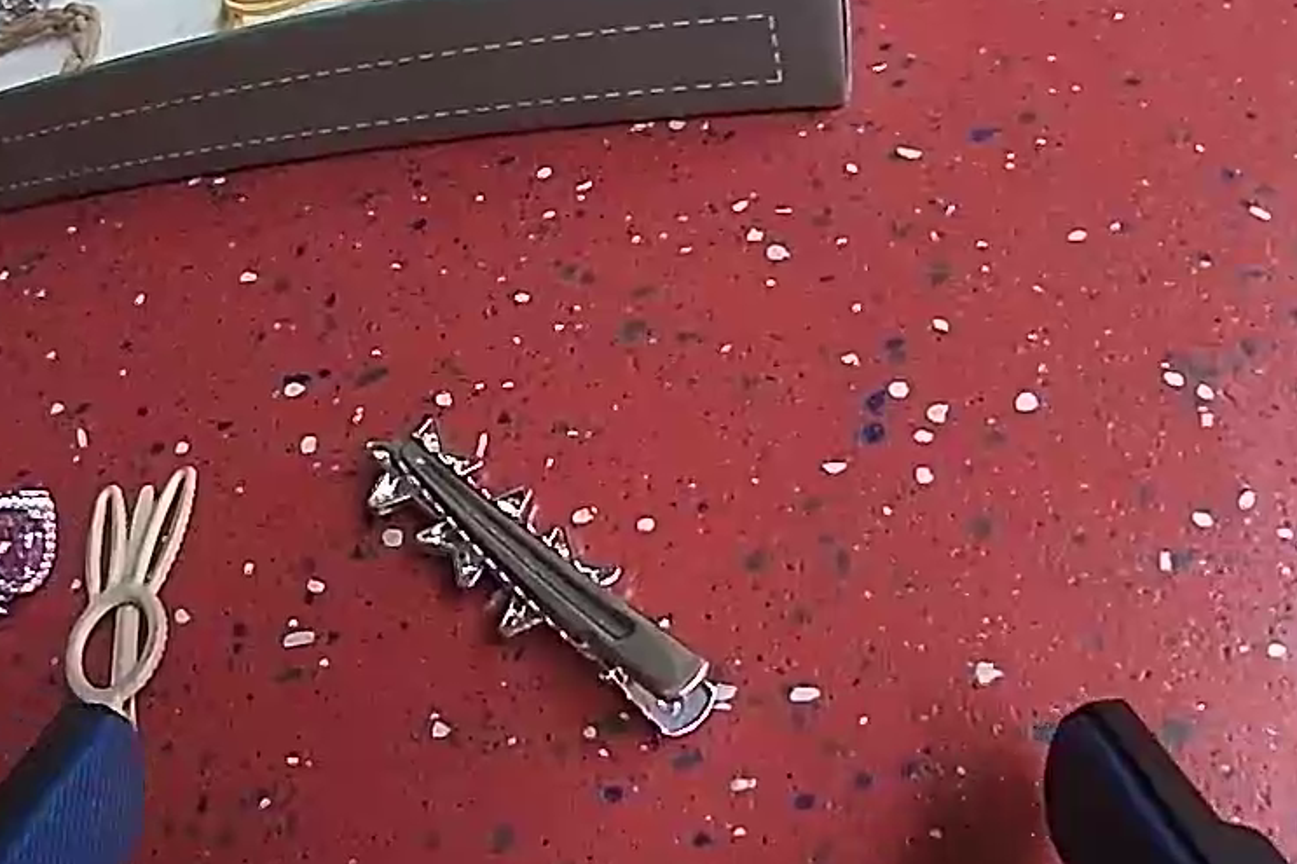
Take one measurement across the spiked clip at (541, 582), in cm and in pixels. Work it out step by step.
Real size: about 1.5 cm
Opposite edges: (498, 631), (570, 550)
Size in pixels = sqrt((570 - 498)^2 + (631 - 550)^2) = 108 px
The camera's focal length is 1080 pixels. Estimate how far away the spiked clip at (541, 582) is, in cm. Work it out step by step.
Depth = focal length * real size / size in pixels = 1080 * 1.5 / 108 = 15.0 cm
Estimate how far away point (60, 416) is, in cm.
18.7
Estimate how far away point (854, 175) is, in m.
0.170
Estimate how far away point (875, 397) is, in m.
0.149
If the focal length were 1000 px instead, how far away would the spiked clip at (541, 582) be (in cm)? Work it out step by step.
Depth = focal length * real size / size in pixels = 1000 * 1.5 / 108 = 13.9 cm
